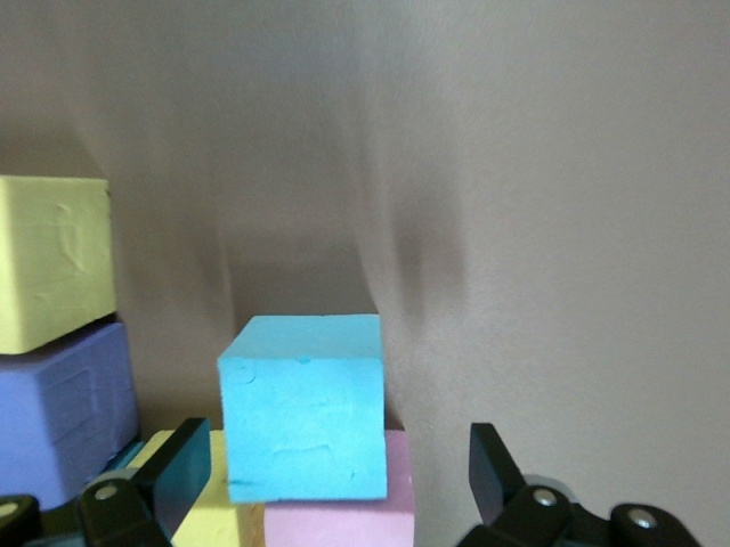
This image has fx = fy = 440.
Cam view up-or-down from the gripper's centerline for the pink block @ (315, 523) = Down.
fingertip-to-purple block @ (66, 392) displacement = 11.1 cm to the left, 1.5 cm up, 1.3 cm forward.
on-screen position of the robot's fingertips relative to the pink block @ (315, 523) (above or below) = Above.
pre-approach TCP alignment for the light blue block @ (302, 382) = 1.3 cm to the left, 2.6 cm up.
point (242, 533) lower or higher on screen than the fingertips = Lower.
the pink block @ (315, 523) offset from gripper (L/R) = 1.0 cm to the left.
